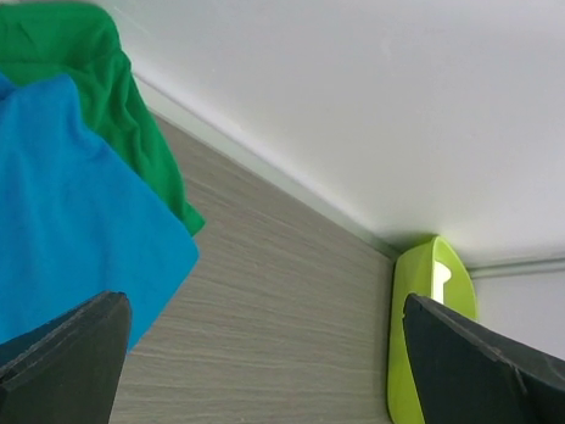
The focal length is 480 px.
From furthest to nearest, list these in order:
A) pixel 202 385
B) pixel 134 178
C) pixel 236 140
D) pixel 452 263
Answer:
pixel 452 263 > pixel 236 140 > pixel 202 385 > pixel 134 178

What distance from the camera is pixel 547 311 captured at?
900 mm

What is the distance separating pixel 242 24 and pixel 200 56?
0.185 ft

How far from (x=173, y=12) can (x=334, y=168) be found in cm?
29.9

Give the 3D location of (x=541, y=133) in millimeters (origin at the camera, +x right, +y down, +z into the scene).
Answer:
(278, -84, 519)

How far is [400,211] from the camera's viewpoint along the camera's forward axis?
0.741m

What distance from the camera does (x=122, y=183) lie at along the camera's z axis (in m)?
0.306

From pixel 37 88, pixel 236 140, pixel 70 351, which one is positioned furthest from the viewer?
pixel 236 140

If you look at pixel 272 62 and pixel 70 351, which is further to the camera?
pixel 272 62

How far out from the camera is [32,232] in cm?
25.6

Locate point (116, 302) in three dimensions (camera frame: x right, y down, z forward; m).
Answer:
(-0.047, 0.026, 0.133)

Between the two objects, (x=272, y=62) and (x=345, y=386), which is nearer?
(x=272, y=62)

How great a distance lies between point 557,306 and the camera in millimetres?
894

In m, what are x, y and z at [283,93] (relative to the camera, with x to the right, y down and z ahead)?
(0.000, -0.115, 0.473)

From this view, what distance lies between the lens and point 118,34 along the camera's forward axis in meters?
0.389

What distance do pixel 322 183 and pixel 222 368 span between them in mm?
303

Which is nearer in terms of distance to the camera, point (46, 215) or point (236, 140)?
point (46, 215)

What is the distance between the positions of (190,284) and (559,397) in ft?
1.294

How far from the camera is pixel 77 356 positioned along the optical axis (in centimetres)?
10.6

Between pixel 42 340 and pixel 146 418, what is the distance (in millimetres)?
312

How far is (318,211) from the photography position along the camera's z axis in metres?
0.669

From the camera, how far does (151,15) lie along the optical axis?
384 mm

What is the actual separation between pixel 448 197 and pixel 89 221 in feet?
1.758
